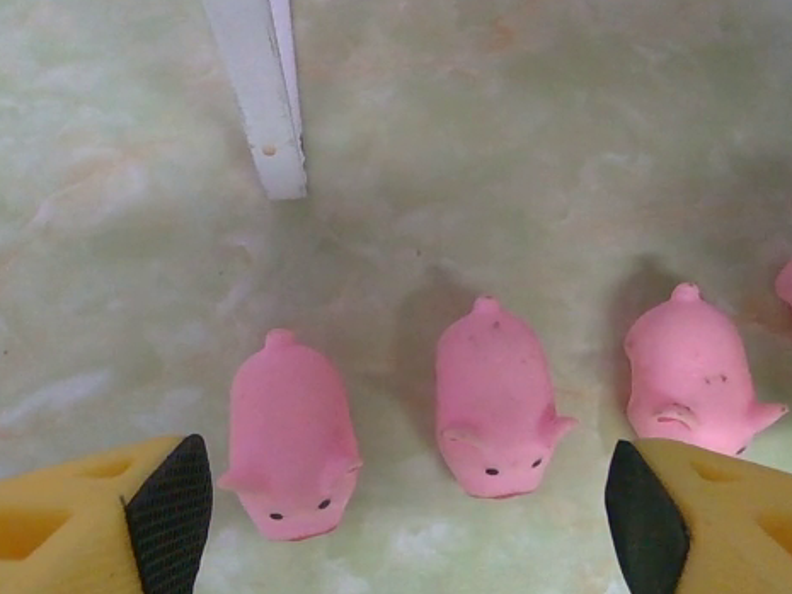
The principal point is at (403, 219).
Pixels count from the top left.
Query: the fingertips are the origin. camera axes are x forward, y right, z down. where is the pink-topped toy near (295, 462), in mm?
Result: (57, -26, 26)
